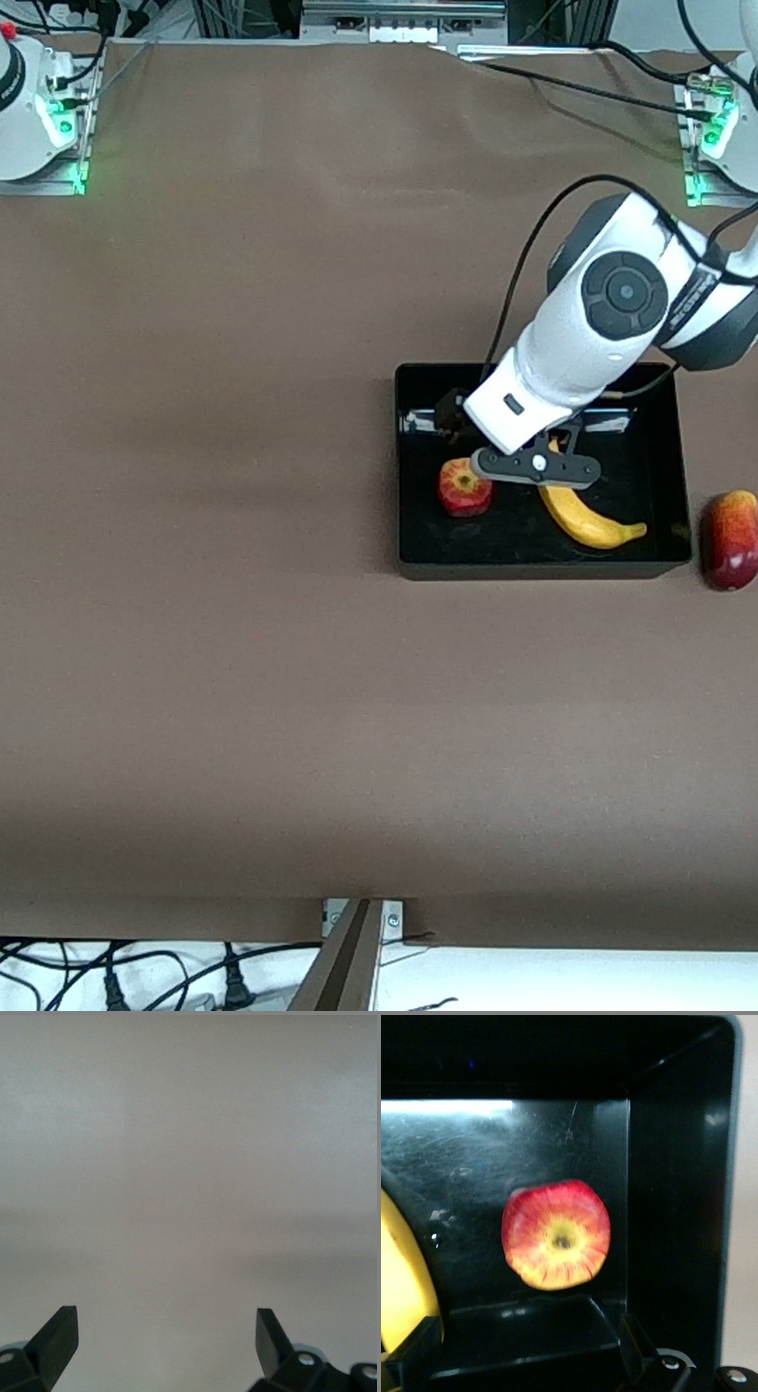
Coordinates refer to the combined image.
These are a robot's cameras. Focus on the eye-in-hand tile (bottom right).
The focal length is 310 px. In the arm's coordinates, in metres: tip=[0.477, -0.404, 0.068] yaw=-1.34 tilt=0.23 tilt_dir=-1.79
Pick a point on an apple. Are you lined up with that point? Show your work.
Apple: at (555, 1235)
Spot straight below the gripper: (518, 1269)
Error right in the picture: about 0.017 m
Error up in the picture: about 0.043 m
Picture right, in the arm's axes = (cos(yaw), sin(yaw)) = (cos(-1.34), sin(-1.34)) = (0.229, -0.973)
Picture up, in the arm's axes = (-sin(yaw), cos(yaw)) = (0.973, 0.229)
Move = error right * picture right + error up * picture up = 0.017 * (0.229, -0.973) + 0.043 * (0.973, 0.229) = (0.046, -0.007) m
Target = tip + move = (0.477, -0.404) + (0.046, -0.007) = (0.523, -0.411) m
Length of the move = sqrt(0.046^2 + (-0.007)^2) = 0.047 m
Lined up (within 0.02 m)? 0.047 >= 0.02, so no
